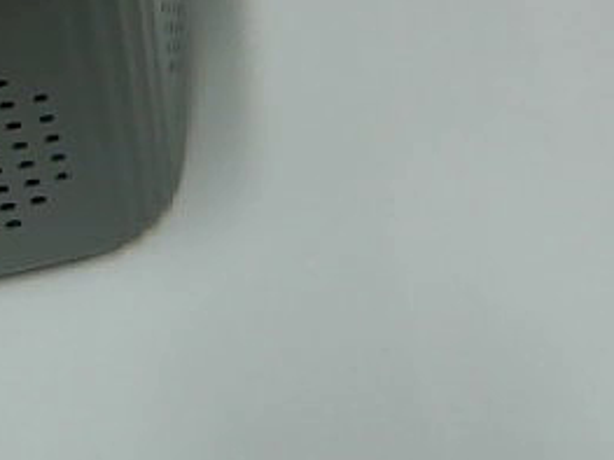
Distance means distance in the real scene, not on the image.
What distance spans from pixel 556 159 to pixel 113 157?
0.182 m

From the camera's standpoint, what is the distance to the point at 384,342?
1.379 feet

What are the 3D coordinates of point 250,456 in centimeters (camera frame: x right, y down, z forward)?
(-1.9, 7.5, 39.7)

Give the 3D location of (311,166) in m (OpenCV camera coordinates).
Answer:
(0.002, -0.026, 0.467)

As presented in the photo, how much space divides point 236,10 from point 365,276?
15.4cm

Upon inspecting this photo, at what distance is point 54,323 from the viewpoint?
42.8cm

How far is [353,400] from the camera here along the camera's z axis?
408mm

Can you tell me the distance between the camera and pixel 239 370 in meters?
0.416

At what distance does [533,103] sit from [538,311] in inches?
3.99

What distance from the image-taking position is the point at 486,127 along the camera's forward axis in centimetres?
47.7

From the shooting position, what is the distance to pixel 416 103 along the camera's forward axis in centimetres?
48.5

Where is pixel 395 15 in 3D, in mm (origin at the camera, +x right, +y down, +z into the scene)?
(40, -97, 516)

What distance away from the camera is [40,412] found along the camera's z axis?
408mm

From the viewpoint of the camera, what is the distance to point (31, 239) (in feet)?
1.371

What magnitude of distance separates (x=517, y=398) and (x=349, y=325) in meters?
0.064

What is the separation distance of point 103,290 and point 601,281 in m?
0.185

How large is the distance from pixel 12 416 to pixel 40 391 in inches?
0.49

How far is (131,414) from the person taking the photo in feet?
1.334
